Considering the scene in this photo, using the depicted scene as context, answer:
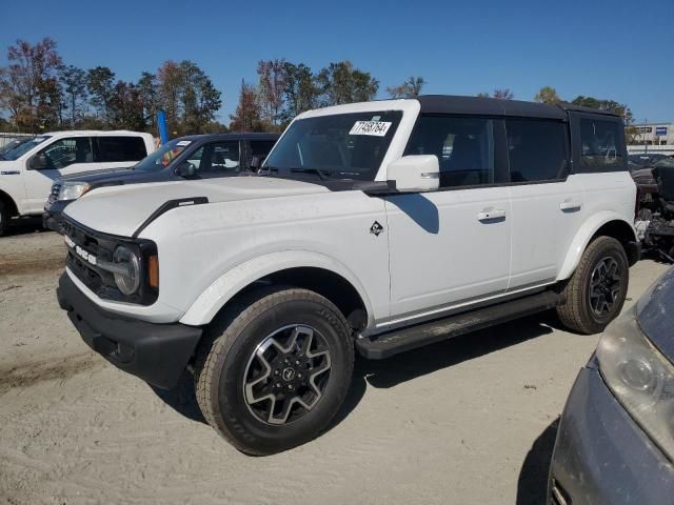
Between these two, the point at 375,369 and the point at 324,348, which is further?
the point at 375,369

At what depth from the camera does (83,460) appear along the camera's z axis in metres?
2.98

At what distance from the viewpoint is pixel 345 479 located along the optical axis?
2834 millimetres

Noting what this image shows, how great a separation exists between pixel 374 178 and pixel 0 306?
4.54 metres

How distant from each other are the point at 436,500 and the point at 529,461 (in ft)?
2.16

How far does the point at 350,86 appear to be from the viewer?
39875 millimetres

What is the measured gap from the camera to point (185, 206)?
278 cm

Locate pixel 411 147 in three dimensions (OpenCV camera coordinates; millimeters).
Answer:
(508, -717, 3680)

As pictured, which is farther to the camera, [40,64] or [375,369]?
[40,64]

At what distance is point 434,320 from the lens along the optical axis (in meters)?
3.80

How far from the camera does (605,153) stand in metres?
5.04

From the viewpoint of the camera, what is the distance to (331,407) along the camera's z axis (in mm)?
3197

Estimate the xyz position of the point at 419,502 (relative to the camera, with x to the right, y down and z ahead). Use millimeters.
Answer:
(407, 1232, 2648)

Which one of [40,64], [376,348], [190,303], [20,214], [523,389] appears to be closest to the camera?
[190,303]

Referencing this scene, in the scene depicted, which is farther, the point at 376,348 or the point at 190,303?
the point at 376,348

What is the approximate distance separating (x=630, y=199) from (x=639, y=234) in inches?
151

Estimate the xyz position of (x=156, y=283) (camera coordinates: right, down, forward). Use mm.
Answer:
(-890, 153, 2648)

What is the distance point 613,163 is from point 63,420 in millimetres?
5054

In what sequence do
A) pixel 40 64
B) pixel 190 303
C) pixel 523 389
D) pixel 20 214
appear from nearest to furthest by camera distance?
pixel 190 303 < pixel 523 389 < pixel 20 214 < pixel 40 64

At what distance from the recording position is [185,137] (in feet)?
29.0

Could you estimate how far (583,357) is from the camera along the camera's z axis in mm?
4434

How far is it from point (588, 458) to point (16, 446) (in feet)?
9.99

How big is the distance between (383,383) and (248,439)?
134cm
